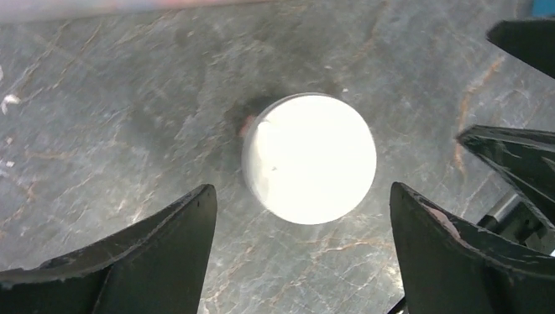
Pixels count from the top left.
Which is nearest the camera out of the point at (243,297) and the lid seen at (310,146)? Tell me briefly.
That's the lid seen at (310,146).

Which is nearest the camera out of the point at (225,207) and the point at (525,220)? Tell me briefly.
That's the point at (225,207).

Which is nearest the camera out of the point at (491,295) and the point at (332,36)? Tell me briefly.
That's the point at (491,295).

